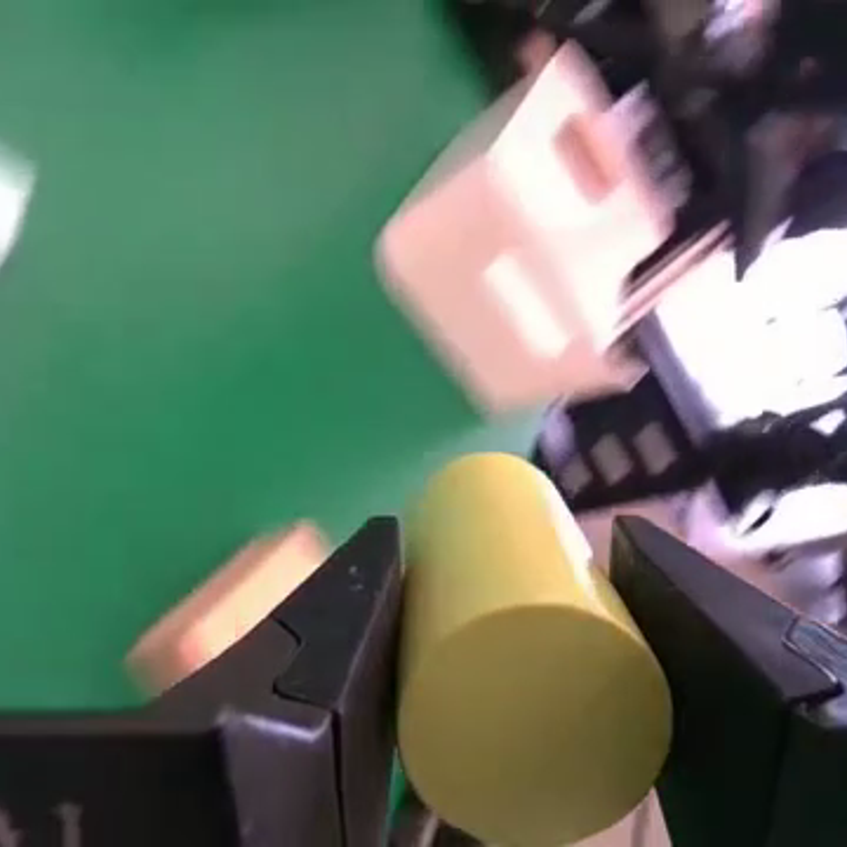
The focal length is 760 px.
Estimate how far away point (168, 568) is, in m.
0.247
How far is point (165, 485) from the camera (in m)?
0.255
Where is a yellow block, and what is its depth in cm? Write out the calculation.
Position in the image: (523, 648)
Endpoints: (401, 649), (650, 649)
Size in pixels = 650 - 401 = 249 px
Real size ~ 2.7 cm
Distance from the camera = focal length * real size / size in pixels = 760 * 2.7 / 249 = 8.2 cm
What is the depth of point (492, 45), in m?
0.533
